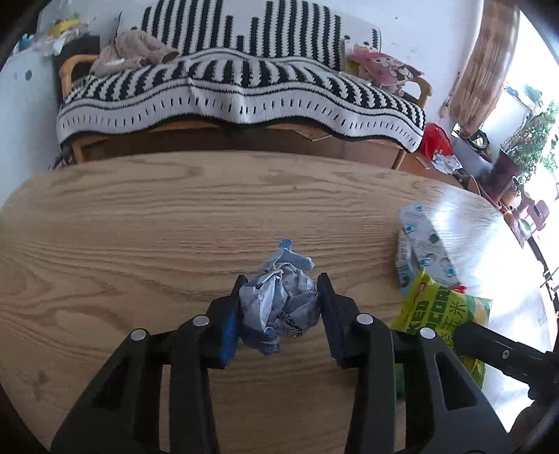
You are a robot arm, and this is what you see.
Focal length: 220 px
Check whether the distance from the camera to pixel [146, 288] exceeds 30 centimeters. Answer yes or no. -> no
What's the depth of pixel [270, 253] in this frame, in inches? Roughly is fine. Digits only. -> 7
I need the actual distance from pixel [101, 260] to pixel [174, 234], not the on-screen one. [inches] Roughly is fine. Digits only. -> 3
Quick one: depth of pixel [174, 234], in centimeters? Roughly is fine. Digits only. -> 17
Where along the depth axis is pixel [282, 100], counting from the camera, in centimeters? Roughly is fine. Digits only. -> 64
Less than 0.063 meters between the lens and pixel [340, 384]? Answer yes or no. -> no
